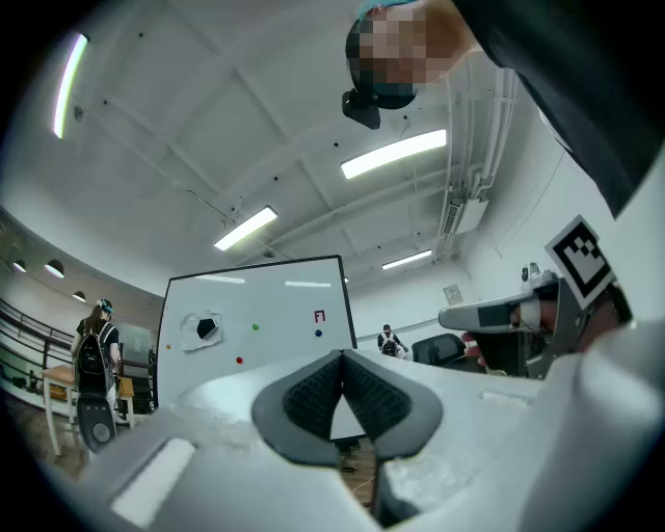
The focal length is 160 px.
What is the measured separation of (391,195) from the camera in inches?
100.16

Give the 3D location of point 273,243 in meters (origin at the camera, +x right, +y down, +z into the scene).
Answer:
(-1.331, -0.534, 3.160)

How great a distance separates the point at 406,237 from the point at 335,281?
3.320 meters

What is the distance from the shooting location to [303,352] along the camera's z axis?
2.092 ft

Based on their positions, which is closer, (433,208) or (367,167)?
(367,167)

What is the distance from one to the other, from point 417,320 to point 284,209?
167.65 inches

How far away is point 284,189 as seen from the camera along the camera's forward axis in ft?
7.896

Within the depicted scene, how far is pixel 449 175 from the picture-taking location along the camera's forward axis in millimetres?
1661

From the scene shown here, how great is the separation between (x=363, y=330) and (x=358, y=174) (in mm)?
4151

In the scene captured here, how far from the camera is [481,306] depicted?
0.381 ft

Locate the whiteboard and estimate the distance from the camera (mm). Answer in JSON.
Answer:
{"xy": [259, 322], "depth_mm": 695}

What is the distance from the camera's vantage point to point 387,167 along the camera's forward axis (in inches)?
85.28

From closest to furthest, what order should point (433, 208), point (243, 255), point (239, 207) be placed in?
1. point (239, 207)
2. point (433, 208)
3. point (243, 255)

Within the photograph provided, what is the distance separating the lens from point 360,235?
11.139 feet

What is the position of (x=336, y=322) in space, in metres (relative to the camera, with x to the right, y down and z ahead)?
(-0.003, 0.250, 0.705)

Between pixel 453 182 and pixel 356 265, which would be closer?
pixel 453 182

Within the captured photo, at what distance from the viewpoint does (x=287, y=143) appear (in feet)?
5.796

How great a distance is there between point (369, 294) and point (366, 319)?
0.770 metres
